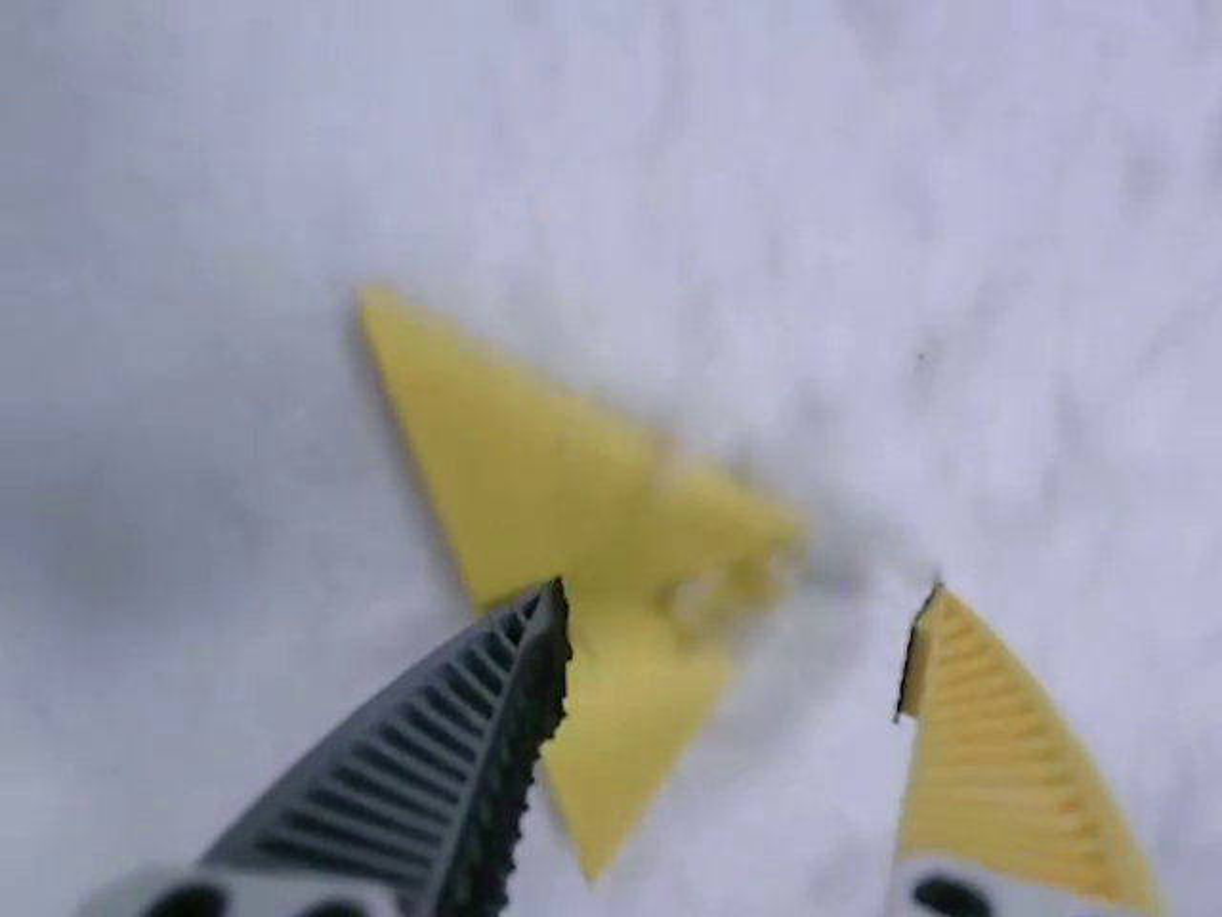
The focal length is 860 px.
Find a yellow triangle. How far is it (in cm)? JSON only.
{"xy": [545, 488], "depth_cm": 12.1}
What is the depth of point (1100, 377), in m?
0.117
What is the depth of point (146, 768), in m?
0.136
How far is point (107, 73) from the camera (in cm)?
10.4
